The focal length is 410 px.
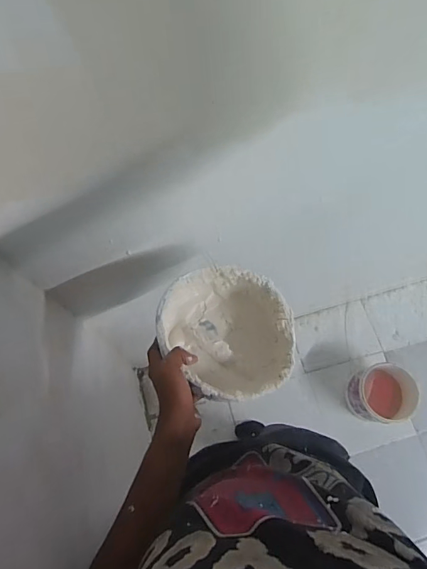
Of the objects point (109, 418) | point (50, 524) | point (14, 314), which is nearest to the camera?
point (50, 524)

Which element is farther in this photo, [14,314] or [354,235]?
[354,235]

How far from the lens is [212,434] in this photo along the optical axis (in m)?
1.36

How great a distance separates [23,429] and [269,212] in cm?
109.3

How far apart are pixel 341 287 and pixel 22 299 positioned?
3.823 feet

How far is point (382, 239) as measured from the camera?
1.50 metres

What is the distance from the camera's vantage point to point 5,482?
40.0cm

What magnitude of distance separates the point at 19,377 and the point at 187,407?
20.9cm

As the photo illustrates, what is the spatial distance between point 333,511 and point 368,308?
1254mm

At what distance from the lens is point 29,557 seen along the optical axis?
37.3cm

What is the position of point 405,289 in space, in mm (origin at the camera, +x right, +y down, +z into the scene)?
(703, 17, 1484)

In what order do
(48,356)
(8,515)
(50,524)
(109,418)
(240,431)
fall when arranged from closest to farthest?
(8,515) → (50,524) → (48,356) → (109,418) → (240,431)

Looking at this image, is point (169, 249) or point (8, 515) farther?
point (169, 249)

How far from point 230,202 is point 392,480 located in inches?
40.42

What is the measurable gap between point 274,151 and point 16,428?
1.10m

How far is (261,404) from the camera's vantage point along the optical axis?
1.37m

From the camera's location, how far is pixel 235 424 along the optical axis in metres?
1.34

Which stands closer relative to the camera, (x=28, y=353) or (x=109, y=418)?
(x=28, y=353)

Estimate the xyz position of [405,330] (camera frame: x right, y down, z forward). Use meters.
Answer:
(0.685, 0.165, 1.453)

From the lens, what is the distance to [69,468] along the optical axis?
54.8 centimetres

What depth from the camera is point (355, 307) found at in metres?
1.47

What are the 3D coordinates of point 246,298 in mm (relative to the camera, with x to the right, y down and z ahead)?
(50, 22, 619)

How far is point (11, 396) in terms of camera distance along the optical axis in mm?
467
